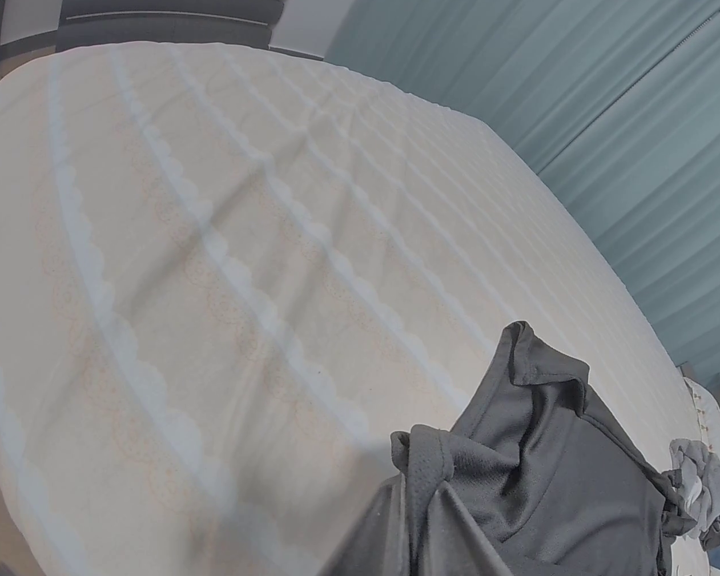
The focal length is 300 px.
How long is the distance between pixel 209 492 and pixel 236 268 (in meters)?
0.128

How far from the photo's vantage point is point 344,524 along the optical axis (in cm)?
11.9

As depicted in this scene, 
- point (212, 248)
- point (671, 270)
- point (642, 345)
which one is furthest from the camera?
point (671, 270)

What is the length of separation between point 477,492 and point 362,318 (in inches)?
5.48

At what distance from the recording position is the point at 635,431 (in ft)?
0.996

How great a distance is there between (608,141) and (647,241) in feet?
1.658

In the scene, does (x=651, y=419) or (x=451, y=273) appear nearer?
(x=451, y=273)

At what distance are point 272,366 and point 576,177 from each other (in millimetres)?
1570

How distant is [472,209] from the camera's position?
41.5cm

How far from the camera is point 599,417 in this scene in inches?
10.06

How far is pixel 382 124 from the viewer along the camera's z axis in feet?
1.483

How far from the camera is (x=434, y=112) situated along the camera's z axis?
2.377ft

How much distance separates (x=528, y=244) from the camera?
1.517 ft

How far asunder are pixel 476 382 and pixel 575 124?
4.940 ft

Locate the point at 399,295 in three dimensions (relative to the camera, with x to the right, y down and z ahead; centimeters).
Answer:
(3.1, 0.6, 23.5)

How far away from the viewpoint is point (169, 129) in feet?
0.744

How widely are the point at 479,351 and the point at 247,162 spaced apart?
25.7 cm

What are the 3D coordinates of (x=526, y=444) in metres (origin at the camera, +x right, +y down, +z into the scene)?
(0.128, 0.121, 0.185)

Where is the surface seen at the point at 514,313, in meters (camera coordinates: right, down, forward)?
(0.173, 0.026, 0.302)

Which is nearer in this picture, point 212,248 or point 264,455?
point 264,455

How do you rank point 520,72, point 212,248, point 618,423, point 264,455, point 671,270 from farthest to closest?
point 520,72
point 671,270
point 618,423
point 212,248
point 264,455

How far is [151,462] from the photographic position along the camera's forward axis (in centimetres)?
10.6

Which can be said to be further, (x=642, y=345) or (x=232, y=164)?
(x=642, y=345)
